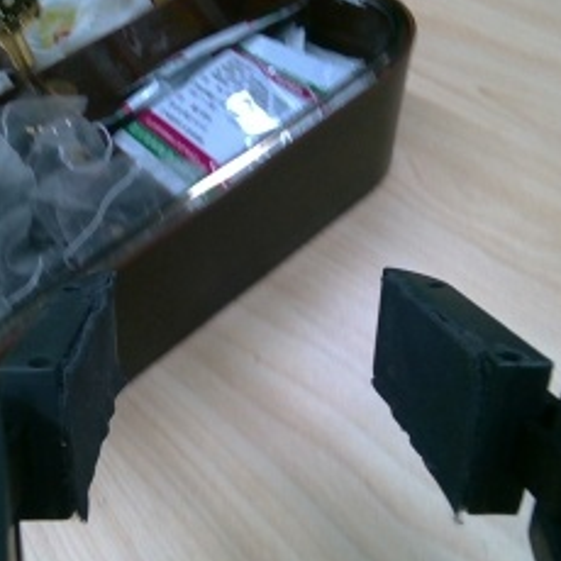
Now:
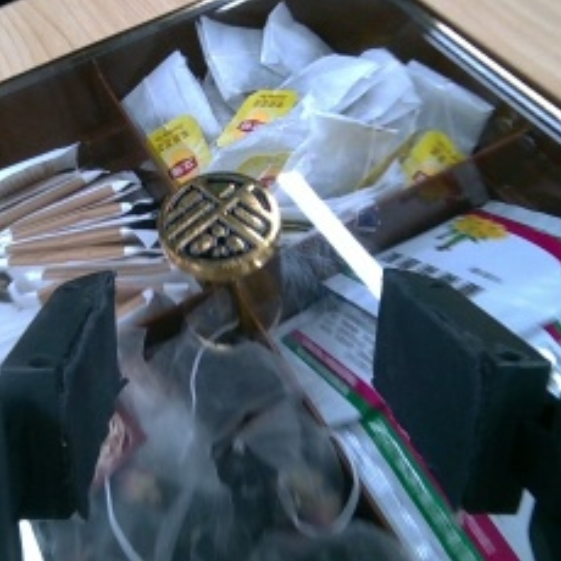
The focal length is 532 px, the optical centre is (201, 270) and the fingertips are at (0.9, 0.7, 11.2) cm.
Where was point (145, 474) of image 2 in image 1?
out of view
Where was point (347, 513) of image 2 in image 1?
[104, 158]
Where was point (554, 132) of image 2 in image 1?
out of view
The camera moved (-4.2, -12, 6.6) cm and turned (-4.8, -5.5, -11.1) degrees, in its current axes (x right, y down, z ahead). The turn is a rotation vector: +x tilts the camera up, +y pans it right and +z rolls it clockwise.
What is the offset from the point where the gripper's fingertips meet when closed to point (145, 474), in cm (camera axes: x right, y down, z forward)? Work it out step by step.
In image 1: out of view, so can't triangulate
Estimated depth ≈ 13.2 cm
Right of the camera = (x − centre x) × depth ÷ focal length = (145 − 201) × 13.2 ÷ 532 = -1.4 cm
Down from the camera = (y − centre y) × depth ÷ focal length = (474 − 270) × 13.2 ÷ 532 = 5.1 cm
Offset = (right, down, depth) − fingertips = (-1.4, 5.1, 13.2) − (0.9, 0.7, 11.2) = (-2.3, 4.4, 2.0) cm
If I closed now, would that point be between the fingertips? no
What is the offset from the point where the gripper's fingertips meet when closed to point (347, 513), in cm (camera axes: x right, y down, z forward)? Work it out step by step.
In image 1: (104, 158)
Lens distortion: small
With the camera's turn undone = (104, 158) rotated by (4.8, 5.5, 11.1) degrees = (182, 100)
Disparity in y = 100 − 513 = -413 px
Pixels from centre = 100 − 270 = -170 px
Depth = (focal length × move down − pixels from centre × move ahead) ÷ disparity = (532 × (-12) − (-170) × 6.6) ÷ (-413) = (-6384 − (-1122)) ÷ (-413) = -5262 ÷ (-413) = 12.7 cm
Right of the camera = (x − centre x) × depth ÷ focal length = (347 − 201) × 12.7 ÷ 532 = 3.5 cm
Down from the camera = (y − centre y) × depth ÷ focal length = (513 − 270) × 12.7 ÷ 532 = 5.8 cm
Offset = (right, down, depth) − fingertips = (3.5, 5.8, 12.7) − (0.9, 0.7, 11.2) = (2.6, 5.1, 1.5) cm
If I closed now, would that point be between the fingertips? no
